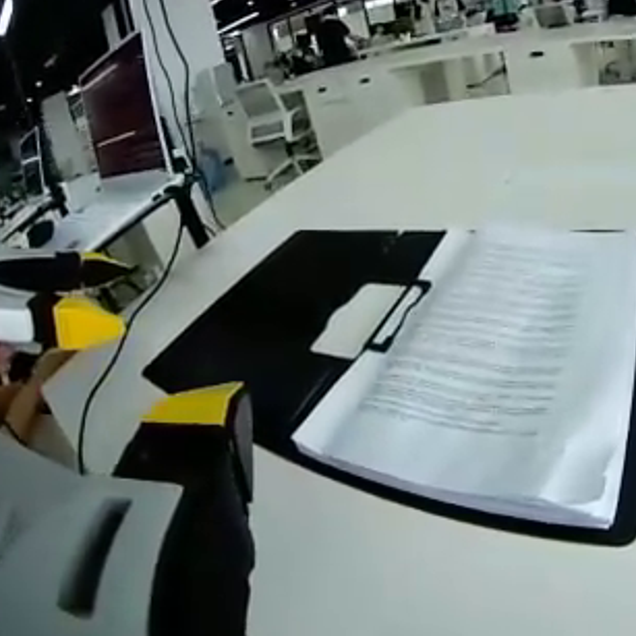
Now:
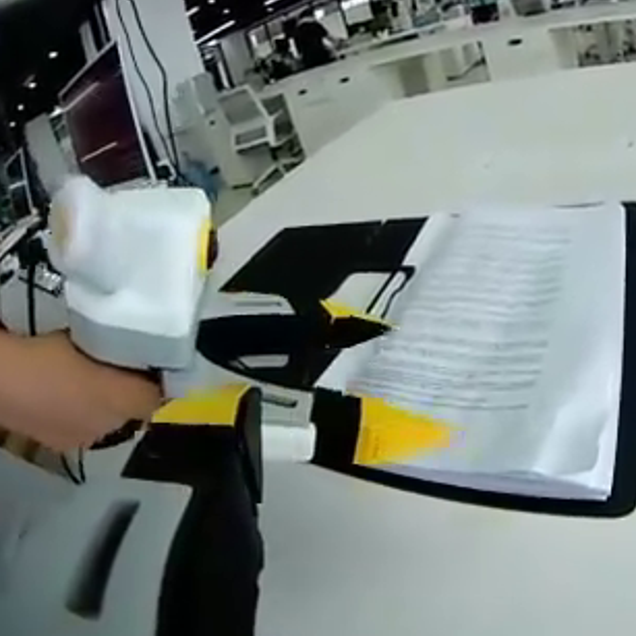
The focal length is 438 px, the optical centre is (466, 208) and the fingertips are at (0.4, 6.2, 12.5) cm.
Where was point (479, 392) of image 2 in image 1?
[491, 415]
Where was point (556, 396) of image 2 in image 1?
[566, 424]
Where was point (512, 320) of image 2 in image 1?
[527, 344]
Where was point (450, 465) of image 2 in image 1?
[458, 486]
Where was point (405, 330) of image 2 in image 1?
[418, 347]
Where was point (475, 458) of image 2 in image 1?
[484, 481]
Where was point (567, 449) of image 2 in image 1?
[574, 478]
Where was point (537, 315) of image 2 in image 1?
[552, 341]
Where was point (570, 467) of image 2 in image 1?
[577, 496]
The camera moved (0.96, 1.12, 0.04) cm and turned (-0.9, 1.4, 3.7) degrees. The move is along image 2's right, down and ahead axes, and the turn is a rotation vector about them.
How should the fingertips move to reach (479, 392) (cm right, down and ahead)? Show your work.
In image 1: (491, 415)
Lens distortion: too large to triangulate
Depth by eye ≈ 25.9 cm
Right of the camera ≈ 0.8 cm
Down from the camera ≈ 11.7 cm
From the fingertips = (right, down, depth) − fingertips = (0.8, 11.7, 25.9) − (0.4, 6.2, 12.5) = (0.4, 5.5, 13.4) cm
Is that point where the fingertips would close? no
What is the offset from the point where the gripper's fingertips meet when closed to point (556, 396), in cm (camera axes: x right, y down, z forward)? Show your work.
In image 1: (566, 424)
Lens distortion: too large to triangulate
Depth by eye ≈ 23.4 cm
Right of the camera ≈ 5.2 cm
Down from the camera ≈ 11.0 cm
From the fingertips = (right, down, depth) − fingertips = (5.2, 11.0, 23.4) − (0.4, 6.2, 12.5) = (4.8, 4.8, 10.9) cm
Is that point where the fingertips would close? no
